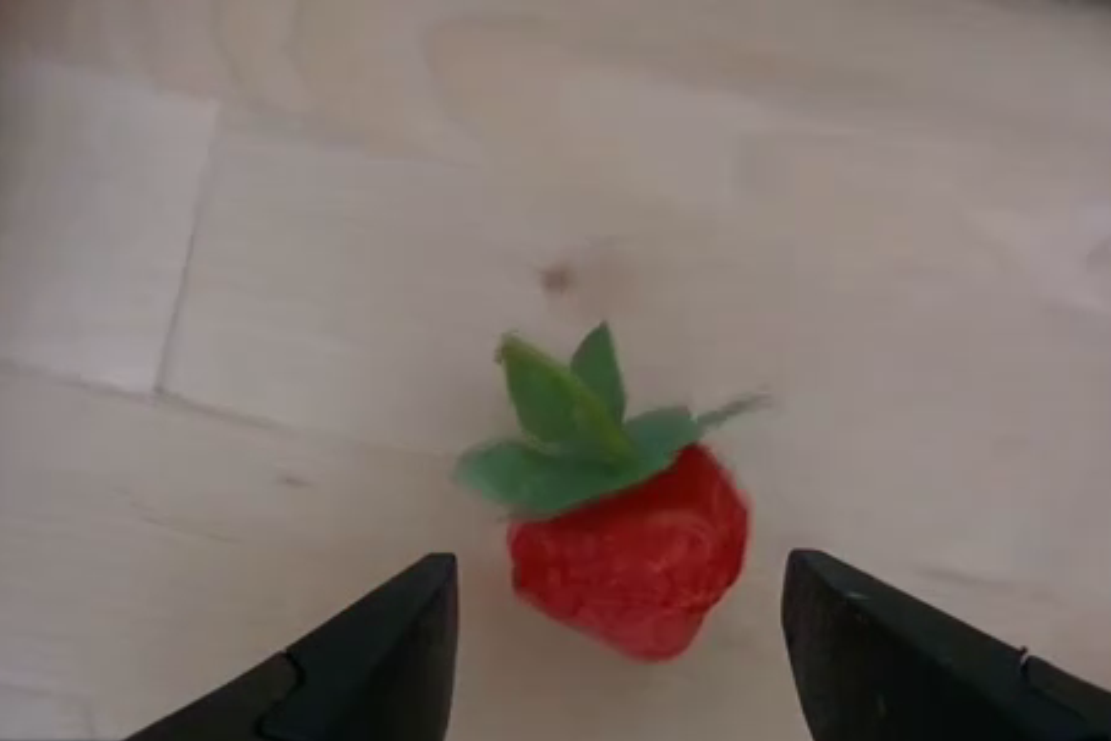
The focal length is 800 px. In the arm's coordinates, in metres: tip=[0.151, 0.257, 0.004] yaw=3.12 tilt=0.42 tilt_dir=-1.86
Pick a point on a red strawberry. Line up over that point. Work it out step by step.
Red strawberry: at (627, 566)
Spot straight below the gripper: (601, 585)
Gap right in the picture: about 0.001 m
Gap up in the picture: about 0.004 m
Picture right, in the arm's axes = (cos(yaw), sin(yaw)) = (cos(3.12), sin(3.12)) = (-1.000, 0.022)
Picture up, in the arm's axes = (-sin(yaw), cos(yaw)) = (-0.022, -1.000)
Move = gap right * picture right + gap up * picture up = 0.001 * (-1.000, 0.022) + 0.004 * (-0.022, -1.000) = (-0.001, -0.004) m
Goal = tip + move = (0.151, 0.257) + (-0.001, -0.004) = (0.150, 0.253) m
Length of the move = sqrt((-0.001)^2 + (-0.004)^2) = 0.004 m
Already lined up (within 0.02 m)? 0.004 < 0.02, so yes
